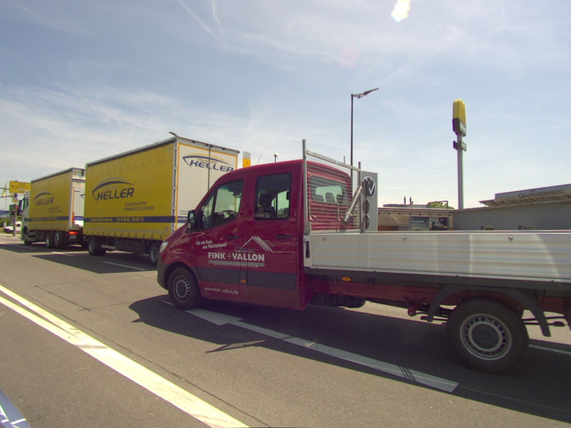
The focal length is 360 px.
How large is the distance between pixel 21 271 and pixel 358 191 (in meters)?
10.6

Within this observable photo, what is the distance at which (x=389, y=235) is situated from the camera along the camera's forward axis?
3935mm

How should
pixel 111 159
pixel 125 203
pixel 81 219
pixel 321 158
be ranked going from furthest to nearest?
1. pixel 81 219
2. pixel 111 159
3. pixel 125 203
4. pixel 321 158

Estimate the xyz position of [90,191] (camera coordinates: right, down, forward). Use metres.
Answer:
(-8.50, -0.97, 15.24)

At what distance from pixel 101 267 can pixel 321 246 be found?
933 cm

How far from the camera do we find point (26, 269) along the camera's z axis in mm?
10735

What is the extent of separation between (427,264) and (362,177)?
5.46ft

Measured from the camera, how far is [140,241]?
12746 mm

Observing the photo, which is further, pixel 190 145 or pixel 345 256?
pixel 190 145

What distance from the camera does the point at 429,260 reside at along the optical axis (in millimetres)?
3718

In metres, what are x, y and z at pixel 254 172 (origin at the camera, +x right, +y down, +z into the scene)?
(-0.46, -0.59, 5.15)

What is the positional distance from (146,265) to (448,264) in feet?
34.7

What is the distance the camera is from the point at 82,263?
12384 mm

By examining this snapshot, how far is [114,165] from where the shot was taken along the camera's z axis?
13688 mm

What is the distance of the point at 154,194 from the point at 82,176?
808 cm

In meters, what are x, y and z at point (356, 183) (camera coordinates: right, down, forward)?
(0.93, -0.40, 4.73)

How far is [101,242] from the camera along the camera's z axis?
14.7 meters

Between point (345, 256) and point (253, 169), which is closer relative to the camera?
point (345, 256)

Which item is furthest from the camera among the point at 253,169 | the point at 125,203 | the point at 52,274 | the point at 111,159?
the point at 111,159

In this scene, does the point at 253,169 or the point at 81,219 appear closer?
the point at 253,169

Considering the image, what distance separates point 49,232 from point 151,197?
1175 cm

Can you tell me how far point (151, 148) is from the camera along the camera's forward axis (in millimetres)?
11711

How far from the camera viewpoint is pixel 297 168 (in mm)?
4746
